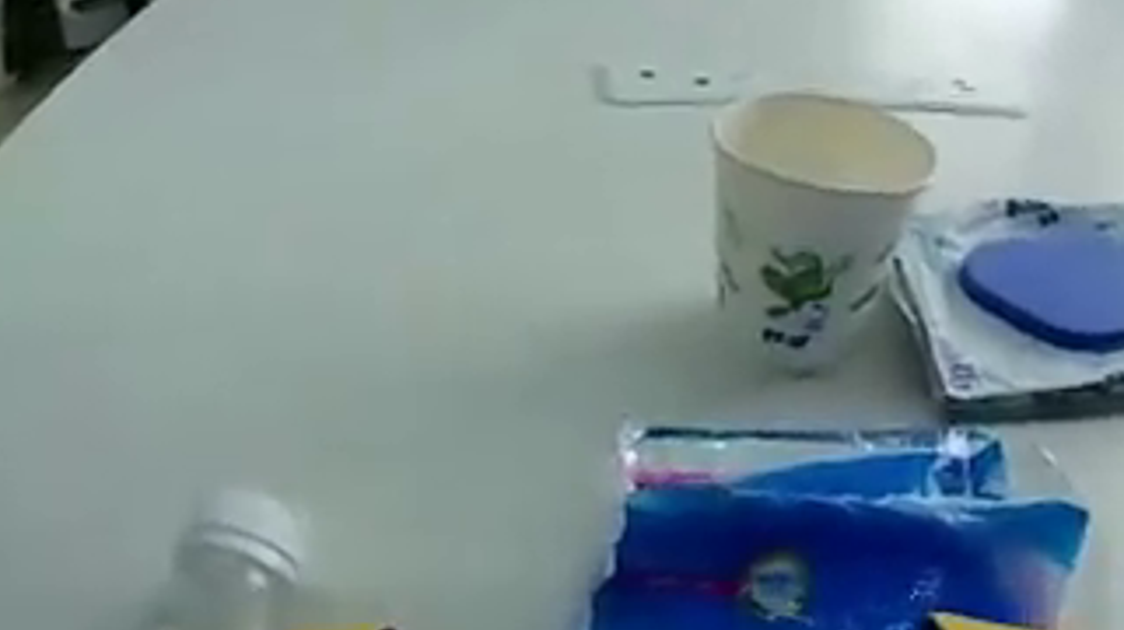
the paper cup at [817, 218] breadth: 6 centimetres.
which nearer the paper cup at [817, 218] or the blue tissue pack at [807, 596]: The blue tissue pack.
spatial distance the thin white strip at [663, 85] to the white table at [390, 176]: 18 centimetres.
